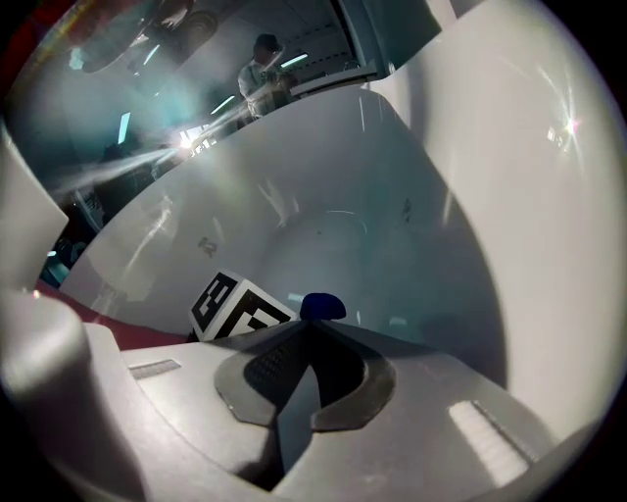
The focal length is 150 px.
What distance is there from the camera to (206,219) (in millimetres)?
428

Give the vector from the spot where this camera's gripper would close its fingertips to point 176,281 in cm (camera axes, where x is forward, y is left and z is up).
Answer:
(22.4, 38.2, -4.1)

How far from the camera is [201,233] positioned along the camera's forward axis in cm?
41.1

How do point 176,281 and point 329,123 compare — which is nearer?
point 176,281

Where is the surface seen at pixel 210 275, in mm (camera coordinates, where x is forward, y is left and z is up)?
(431, 340, -86)

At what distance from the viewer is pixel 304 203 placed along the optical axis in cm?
71.5

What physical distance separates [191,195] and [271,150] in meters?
0.410

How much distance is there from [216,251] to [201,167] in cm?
30.1

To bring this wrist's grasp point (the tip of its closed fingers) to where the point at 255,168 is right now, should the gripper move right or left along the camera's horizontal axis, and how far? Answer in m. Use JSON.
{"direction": "left", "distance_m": 0.244}

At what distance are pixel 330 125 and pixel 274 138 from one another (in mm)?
263

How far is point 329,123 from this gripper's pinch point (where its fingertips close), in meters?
0.745

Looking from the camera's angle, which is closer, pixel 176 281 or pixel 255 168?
pixel 176 281

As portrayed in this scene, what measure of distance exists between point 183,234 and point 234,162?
34.9cm

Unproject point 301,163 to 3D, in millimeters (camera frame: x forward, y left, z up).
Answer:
(635, 54, 401)

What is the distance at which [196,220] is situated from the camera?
395 mm

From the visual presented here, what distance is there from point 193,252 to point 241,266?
19.2 centimetres

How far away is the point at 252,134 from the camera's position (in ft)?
1.831

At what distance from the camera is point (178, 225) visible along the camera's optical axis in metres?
0.342

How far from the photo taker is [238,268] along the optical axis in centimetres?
53.3

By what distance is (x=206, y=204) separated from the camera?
1.394ft

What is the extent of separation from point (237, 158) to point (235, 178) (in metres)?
0.095

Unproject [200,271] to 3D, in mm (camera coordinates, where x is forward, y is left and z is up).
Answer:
(401, 356, -70)

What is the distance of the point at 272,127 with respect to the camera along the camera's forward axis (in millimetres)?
584
